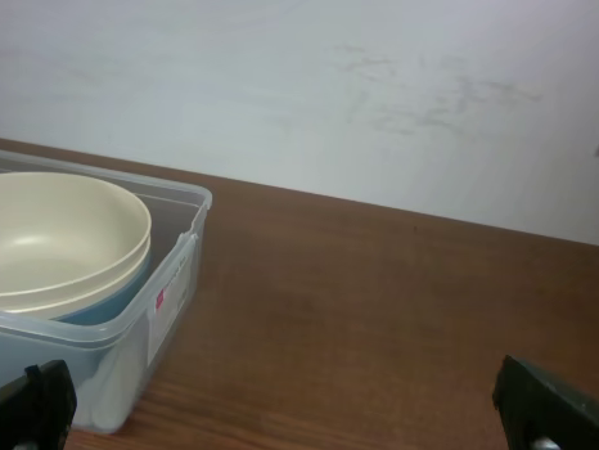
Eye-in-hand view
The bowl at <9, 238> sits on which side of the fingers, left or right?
Left
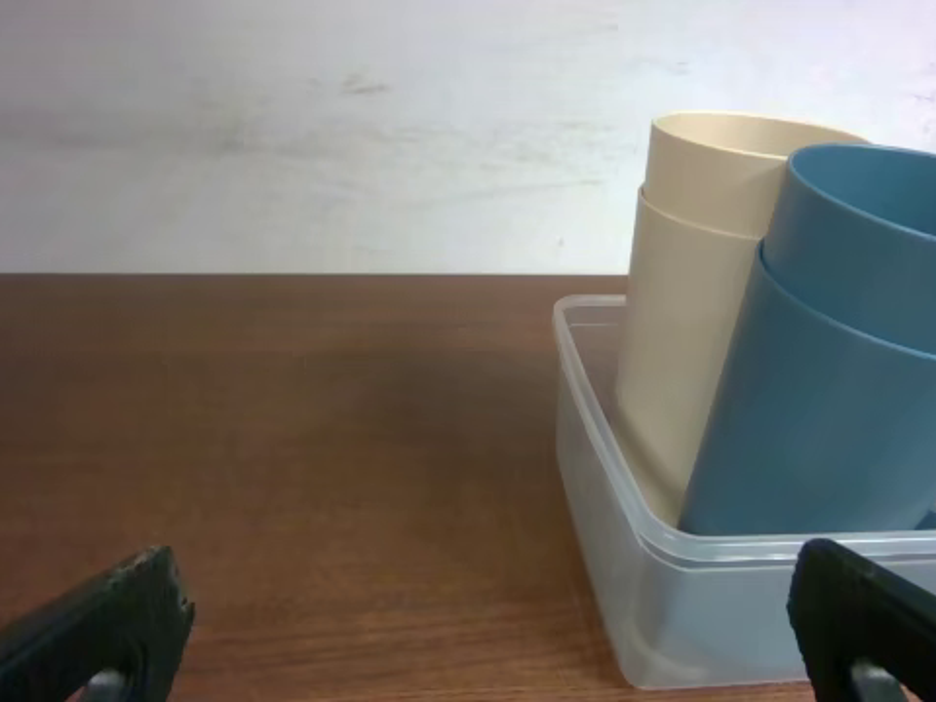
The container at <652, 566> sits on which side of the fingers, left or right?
Right
